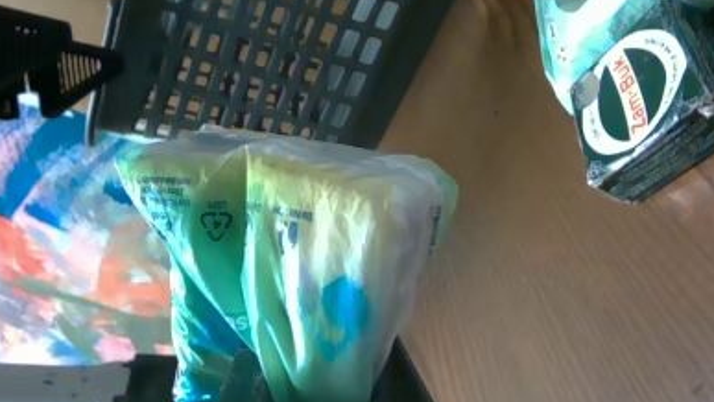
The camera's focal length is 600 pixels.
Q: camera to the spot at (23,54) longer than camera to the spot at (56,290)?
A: no
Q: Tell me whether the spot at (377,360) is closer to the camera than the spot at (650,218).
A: yes
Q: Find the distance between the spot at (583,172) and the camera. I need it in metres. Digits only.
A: 0.311
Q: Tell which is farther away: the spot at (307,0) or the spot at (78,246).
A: spot at (78,246)
